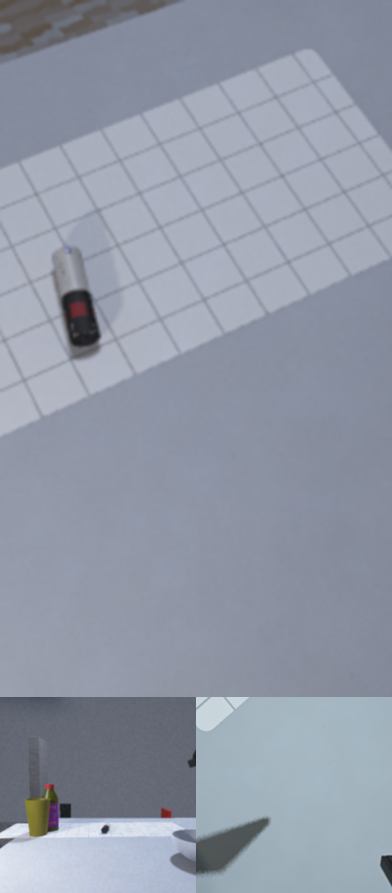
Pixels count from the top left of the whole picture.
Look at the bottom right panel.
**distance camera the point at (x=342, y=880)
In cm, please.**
26.3 cm

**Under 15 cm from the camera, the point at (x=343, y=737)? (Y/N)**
N

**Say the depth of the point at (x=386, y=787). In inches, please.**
9.6 in

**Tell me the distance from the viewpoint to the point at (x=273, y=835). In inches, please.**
9.0 in

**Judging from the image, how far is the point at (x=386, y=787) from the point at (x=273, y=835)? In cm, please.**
11.8 cm

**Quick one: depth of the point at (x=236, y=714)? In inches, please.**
7.6 in

